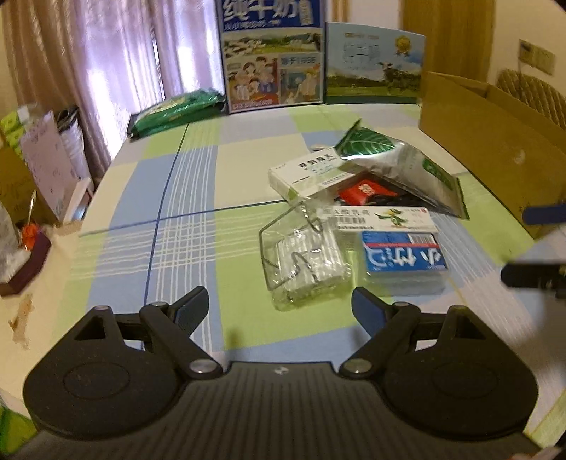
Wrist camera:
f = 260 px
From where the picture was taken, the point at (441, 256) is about 20cm away.
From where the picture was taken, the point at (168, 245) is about 26cm away.
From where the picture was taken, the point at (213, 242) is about 27cm away.
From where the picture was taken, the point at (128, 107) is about 109cm away.
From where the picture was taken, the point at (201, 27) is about 99cm away.
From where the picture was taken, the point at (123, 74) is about 97cm away.
